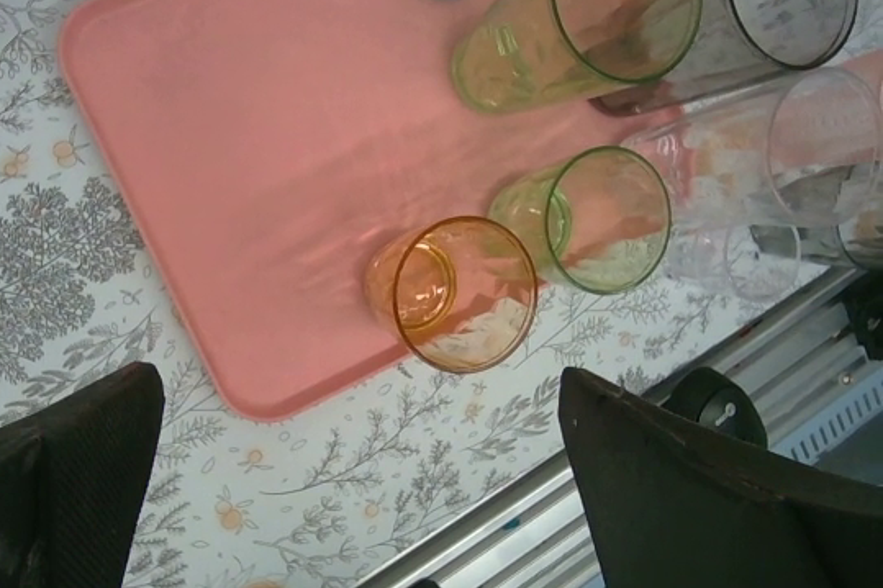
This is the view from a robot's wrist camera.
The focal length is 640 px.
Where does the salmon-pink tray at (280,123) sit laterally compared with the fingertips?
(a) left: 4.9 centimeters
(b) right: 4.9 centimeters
(a)
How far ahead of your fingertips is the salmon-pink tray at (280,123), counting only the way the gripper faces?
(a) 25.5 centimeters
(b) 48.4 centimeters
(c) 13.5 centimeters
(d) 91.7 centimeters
(a)
